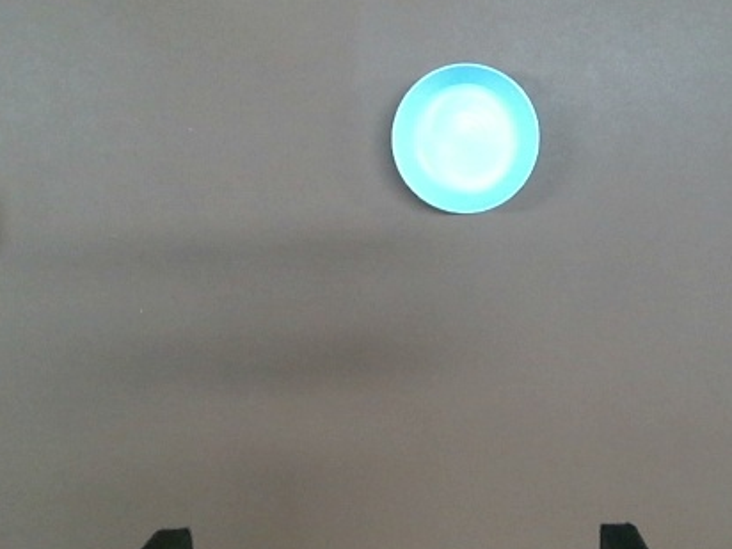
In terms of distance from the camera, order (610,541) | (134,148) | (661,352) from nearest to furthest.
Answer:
1. (610,541)
2. (661,352)
3. (134,148)

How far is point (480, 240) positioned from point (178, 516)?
412 millimetres

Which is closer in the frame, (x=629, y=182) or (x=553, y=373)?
(x=629, y=182)

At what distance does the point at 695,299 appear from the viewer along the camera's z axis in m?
0.589

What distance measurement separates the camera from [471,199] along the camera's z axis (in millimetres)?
590

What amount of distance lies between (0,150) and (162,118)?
15.6 cm

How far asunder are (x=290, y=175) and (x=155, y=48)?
0.158 m

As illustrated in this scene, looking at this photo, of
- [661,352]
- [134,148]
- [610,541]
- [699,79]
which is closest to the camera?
[610,541]

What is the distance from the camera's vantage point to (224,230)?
646mm

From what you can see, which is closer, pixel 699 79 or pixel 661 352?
pixel 699 79

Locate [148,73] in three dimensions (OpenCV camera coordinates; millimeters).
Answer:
(-189, -176, 628)

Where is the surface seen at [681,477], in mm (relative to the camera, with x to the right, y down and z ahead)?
(301, 194, 623)

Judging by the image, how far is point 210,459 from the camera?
2.277 feet

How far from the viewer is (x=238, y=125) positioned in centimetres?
62.5

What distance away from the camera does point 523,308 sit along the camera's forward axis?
2.023 ft

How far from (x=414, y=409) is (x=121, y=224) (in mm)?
321

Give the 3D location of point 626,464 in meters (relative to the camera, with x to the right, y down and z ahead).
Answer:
(0.248, 0.182, 0.629)

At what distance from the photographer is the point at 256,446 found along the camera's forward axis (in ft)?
2.242

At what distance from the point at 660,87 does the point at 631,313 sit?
19.8 cm

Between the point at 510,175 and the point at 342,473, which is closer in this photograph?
the point at 510,175

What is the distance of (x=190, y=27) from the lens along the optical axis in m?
0.614

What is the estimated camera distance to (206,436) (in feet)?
2.263

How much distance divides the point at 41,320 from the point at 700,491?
654mm
